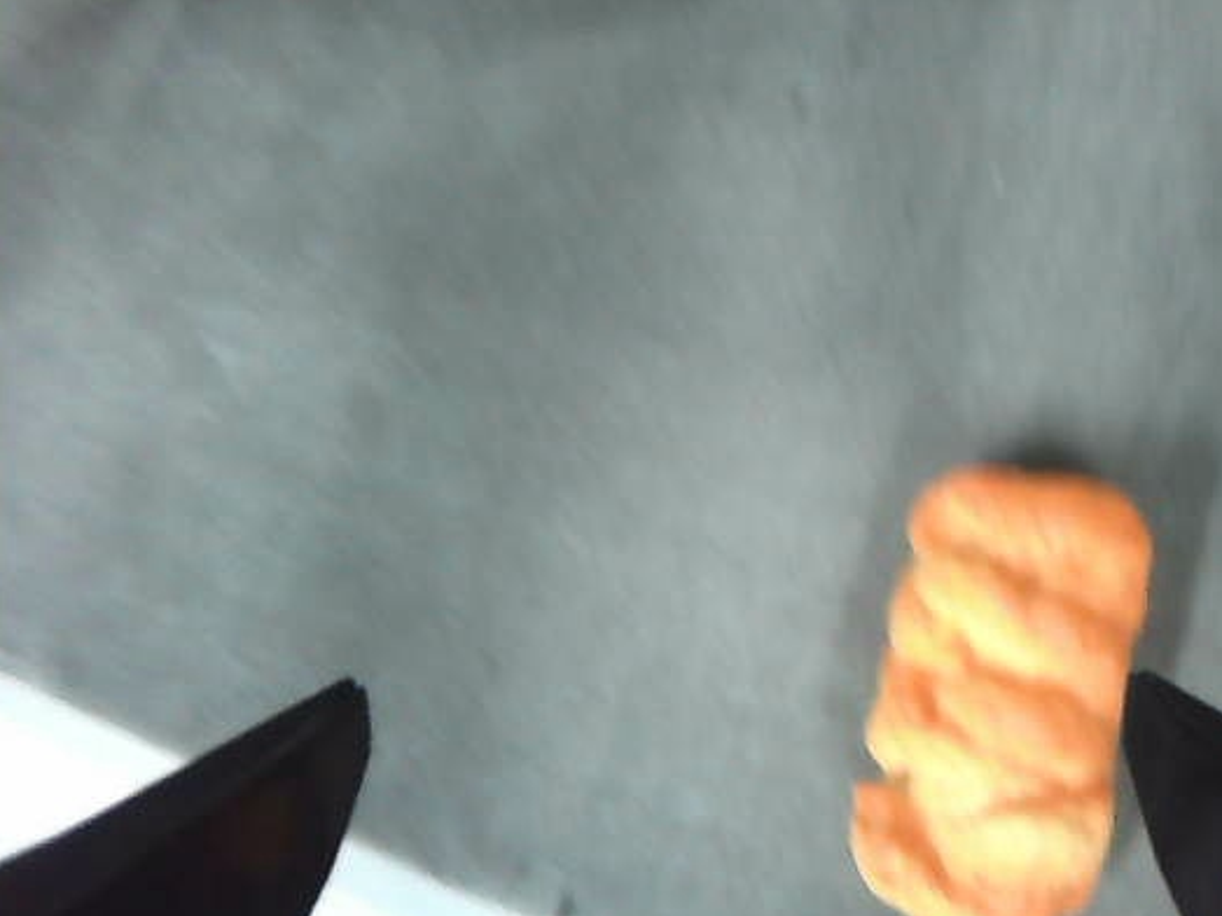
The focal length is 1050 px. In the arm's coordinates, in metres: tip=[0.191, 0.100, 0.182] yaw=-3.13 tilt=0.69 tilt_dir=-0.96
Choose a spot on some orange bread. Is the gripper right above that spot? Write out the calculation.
Orange bread: at (1005, 702)
Going straight down, the gripper lands at: (983, 686)
Error right in the image ~ 0.005 m
Error up in the image ~ -0.003 m
Image right, in the arm's axes = (cos(yaw), sin(yaw)) = (cos(-3.13), sin(-3.13)) = (-1.000, -0.012)
Image up, in the arm's axes = (-sin(yaw), cos(yaw)) = (0.012, -1.000)
Move = error right * image right + error up * image up = 0.005 * (-1.000, -0.012) + (-0.003) * (0.012, -1.000) = (-0.005, 0.003) m
Goal = tip + move = (0.191, 0.100) + (-0.005, 0.003) = (0.186, 0.103) m
Length of the move = sqrt((-0.005)**2 + 0.003**2) = 0.006 m
Lined up (within 0.02 m)? 0.006 < 0.02, so yes
